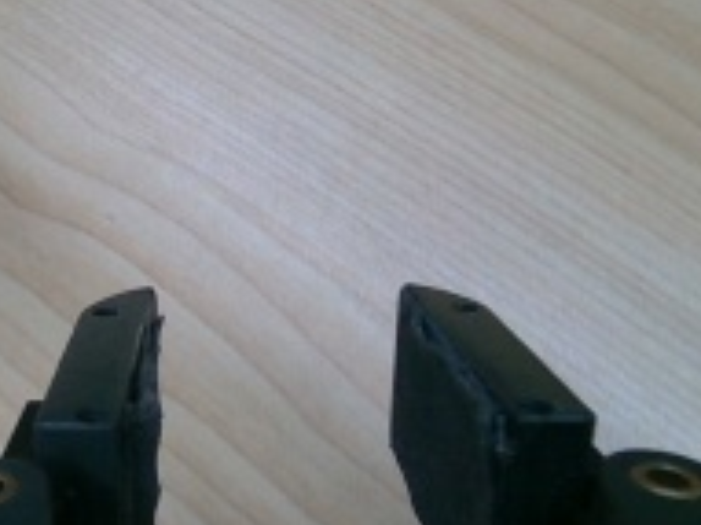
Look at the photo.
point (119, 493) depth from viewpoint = 2.7 in
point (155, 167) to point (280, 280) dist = 1.7 in
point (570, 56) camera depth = 8.1 in
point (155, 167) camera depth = 7.4 in
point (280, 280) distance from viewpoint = 7.0 in
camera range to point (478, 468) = 3.1 in
